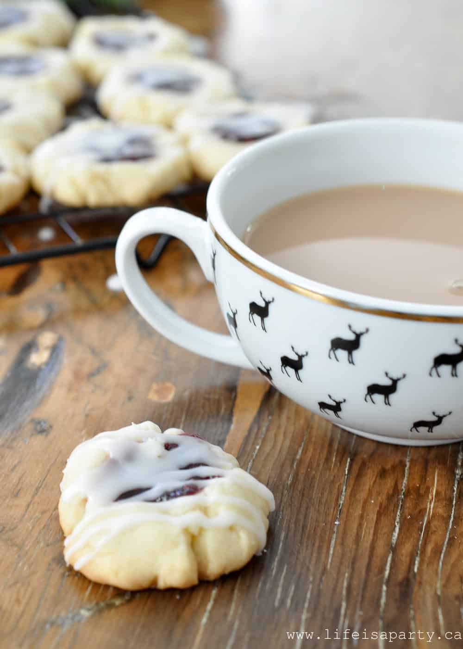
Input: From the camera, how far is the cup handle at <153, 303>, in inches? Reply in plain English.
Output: Along the camera's viewing axis, the cup handle at <153, 303> is 13.0 in out.
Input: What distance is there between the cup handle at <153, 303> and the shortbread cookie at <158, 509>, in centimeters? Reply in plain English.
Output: The vector from the cup handle at <153, 303> to the shortbread cookie at <158, 509> has a length of 7.8 cm.
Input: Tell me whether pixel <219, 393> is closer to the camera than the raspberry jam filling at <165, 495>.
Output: No.
